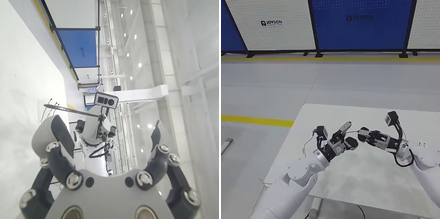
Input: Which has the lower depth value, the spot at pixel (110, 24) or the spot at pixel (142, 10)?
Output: spot at pixel (142, 10)
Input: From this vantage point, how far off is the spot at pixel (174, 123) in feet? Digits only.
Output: 8.2
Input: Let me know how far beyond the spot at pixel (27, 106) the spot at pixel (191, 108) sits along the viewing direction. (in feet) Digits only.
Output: 6.9
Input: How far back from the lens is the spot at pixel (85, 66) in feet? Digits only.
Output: 9.6
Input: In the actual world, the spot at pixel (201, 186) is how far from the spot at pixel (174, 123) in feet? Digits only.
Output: 5.4
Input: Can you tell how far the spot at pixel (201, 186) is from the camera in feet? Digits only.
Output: 6.8
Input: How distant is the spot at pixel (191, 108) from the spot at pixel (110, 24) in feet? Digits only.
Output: 18.5
